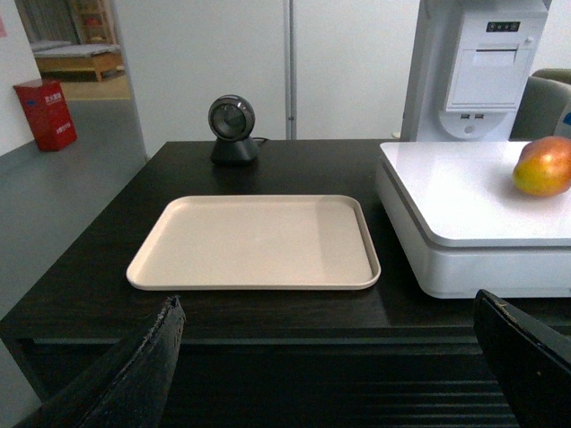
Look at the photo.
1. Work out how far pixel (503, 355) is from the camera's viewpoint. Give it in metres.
0.085 metres
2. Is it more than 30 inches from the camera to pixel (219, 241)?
No
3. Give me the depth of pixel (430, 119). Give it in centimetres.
63.0 centimetres
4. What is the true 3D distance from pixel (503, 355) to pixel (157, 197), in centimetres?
61.0 centimetres
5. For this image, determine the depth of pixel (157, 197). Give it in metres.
0.627 metres
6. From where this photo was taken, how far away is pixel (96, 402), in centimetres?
6.5 centimetres
